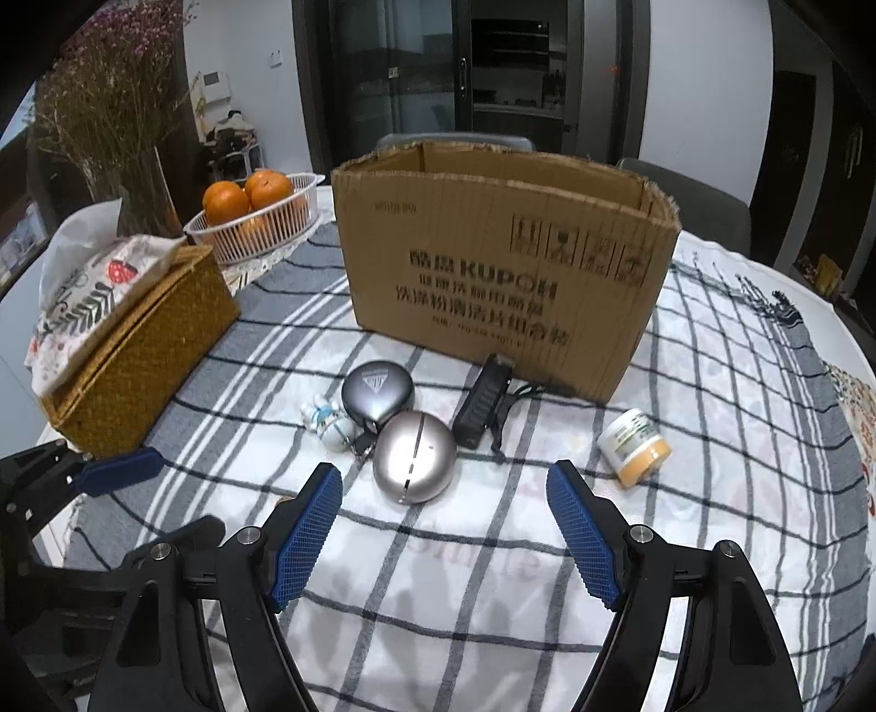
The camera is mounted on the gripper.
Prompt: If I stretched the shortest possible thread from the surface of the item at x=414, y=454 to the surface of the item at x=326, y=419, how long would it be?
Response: Approx. 2.4 cm.

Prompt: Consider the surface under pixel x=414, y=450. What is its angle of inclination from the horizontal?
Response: Approx. 5°.

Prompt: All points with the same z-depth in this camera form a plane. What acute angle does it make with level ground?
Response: Approx. 45°.

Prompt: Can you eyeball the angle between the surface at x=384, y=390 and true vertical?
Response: Approx. 80°.

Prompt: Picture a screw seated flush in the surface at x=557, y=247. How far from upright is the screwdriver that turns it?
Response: Approx. 89°.

